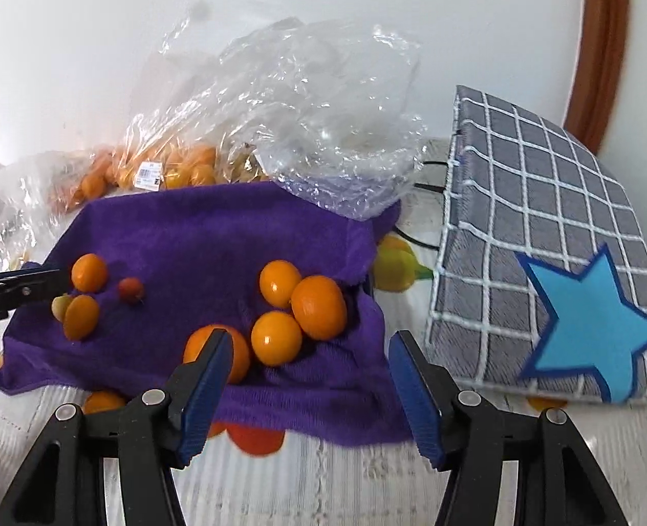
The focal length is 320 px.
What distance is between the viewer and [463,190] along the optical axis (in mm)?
246

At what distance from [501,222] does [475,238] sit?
0.037 meters

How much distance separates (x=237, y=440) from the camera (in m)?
0.170

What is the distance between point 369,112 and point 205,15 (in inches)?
10.65

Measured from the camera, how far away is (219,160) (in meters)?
0.357

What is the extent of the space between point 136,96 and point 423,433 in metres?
0.510

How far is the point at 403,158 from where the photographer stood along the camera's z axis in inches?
10.29

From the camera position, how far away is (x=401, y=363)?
0.316 feet

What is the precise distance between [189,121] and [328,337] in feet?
1.116

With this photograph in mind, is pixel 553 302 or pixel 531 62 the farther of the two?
pixel 531 62

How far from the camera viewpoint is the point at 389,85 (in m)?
0.219

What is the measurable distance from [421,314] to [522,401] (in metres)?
0.103

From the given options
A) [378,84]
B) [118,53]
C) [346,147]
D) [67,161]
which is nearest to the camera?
[378,84]

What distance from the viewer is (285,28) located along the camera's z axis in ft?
1.008

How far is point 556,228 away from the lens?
0.232m

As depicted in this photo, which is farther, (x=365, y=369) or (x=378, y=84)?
(x=378, y=84)

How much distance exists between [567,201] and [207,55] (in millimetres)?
456

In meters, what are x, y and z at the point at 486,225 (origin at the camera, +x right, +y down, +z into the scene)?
(0.137, -0.031, 0.239)

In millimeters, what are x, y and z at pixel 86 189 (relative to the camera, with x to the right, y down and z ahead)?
(-354, -108, 365)

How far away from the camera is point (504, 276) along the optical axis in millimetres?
218

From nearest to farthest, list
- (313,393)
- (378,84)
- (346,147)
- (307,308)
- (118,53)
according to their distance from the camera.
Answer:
1. (313,393)
2. (307,308)
3. (378,84)
4. (346,147)
5. (118,53)

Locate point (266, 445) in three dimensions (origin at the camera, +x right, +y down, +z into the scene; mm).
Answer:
(-34, 112, 167)

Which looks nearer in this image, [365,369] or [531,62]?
[365,369]
